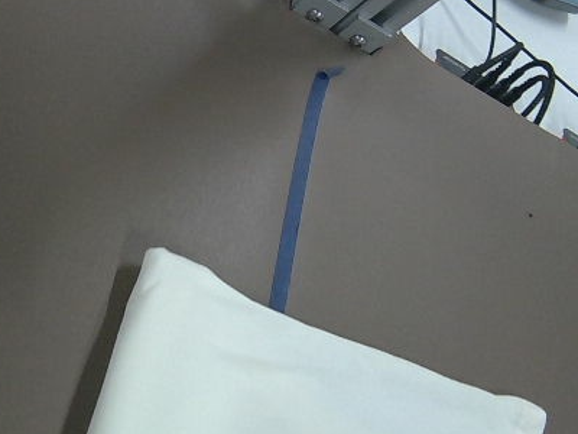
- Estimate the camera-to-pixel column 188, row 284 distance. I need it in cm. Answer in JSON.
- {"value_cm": 31.6}
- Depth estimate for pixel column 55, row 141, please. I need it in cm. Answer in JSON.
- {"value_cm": 30.2}
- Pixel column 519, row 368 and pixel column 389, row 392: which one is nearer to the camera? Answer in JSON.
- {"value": "pixel column 389, row 392"}
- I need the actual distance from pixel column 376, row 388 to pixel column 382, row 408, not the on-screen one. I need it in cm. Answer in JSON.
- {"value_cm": 1.1}
